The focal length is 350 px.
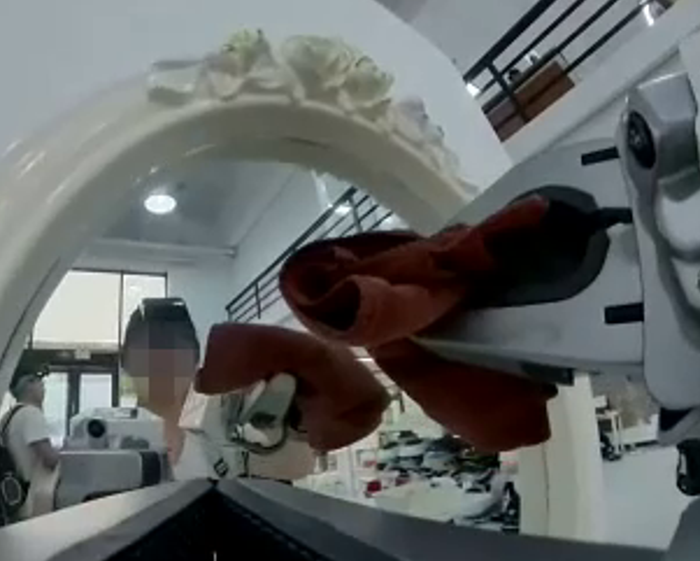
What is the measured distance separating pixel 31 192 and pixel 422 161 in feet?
0.973

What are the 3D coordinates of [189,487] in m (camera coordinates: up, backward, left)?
(-0.062, -0.086, 0.043)

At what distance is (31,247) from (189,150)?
123mm

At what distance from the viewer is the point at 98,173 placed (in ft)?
0.433

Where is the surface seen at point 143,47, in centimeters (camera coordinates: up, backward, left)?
(15.3, -17.5, 11.6)

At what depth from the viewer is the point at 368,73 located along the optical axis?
279 millimetres

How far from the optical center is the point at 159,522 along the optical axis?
64 mm

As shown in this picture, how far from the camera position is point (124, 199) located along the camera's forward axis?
163mm

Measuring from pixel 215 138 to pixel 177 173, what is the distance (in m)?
0.034

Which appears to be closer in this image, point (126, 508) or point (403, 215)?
point (126, 508)

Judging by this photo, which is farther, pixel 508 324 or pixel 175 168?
pixel 175 168

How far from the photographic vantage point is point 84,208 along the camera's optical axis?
13.0 cm

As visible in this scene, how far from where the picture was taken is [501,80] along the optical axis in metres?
2.752

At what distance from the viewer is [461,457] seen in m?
2.786

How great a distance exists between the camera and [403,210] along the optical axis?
1.175 ft

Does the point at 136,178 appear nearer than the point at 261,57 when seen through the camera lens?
Yes

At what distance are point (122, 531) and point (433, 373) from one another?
0.137m
